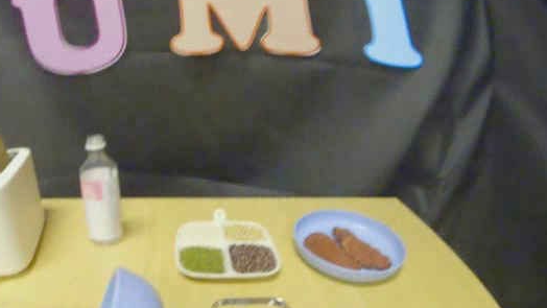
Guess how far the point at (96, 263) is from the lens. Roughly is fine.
around 0.44m
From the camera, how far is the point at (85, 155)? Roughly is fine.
around 0.76m
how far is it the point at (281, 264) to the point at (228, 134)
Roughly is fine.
around 0.43m
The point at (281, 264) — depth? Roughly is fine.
around 0.51m
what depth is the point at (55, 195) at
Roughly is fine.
around 0.75m
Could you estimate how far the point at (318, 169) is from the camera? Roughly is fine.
around 0.89m
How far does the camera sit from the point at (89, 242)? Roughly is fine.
around 0.49m
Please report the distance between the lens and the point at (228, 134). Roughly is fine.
around 0.83m
